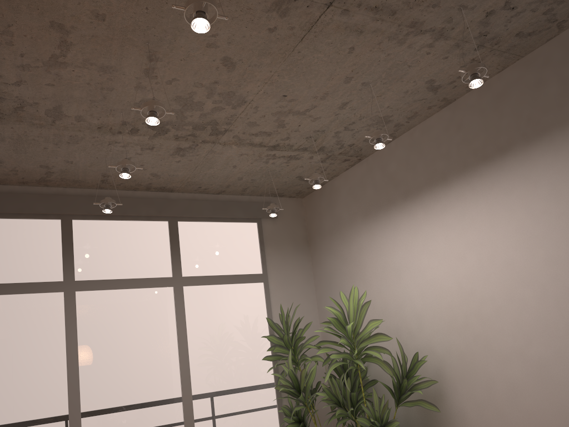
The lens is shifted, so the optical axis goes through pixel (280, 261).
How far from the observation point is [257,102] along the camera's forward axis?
3.50 meters

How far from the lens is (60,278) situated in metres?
4.51

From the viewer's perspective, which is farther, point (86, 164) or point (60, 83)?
point (86, 164)

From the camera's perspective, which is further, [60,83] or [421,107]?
[421,107]

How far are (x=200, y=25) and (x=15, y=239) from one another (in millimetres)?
3329

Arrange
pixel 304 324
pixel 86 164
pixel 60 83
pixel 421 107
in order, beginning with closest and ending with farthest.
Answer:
pixel 60 83
pixel 421 107
pixel 86 164
pixel 304 324

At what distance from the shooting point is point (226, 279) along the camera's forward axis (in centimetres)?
525

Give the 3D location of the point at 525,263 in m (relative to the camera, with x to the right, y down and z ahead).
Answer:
(1.67, 0.02, 3.34)

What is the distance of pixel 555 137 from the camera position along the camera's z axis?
3.13m

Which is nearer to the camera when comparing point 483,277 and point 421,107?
point 483,277

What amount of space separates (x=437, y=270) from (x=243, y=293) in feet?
6.99

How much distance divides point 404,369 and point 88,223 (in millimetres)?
3197

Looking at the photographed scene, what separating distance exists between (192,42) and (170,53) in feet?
0.53

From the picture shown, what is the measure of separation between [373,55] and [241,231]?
276 cm

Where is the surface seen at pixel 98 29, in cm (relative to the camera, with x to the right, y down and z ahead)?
(-95, -121, 255)

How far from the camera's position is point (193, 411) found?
4800 mm

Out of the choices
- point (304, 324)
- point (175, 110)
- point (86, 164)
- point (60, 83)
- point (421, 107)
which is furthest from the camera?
point (304, 324)

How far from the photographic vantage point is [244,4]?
2.50 metres

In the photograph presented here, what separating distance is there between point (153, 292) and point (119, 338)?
1.81ft

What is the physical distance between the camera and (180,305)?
4964mm

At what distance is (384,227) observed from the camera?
4.63 m

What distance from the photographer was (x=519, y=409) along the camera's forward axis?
341 centimetres

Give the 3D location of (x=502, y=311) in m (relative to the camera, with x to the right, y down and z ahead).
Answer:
(1.58, 0.36, 3.51)
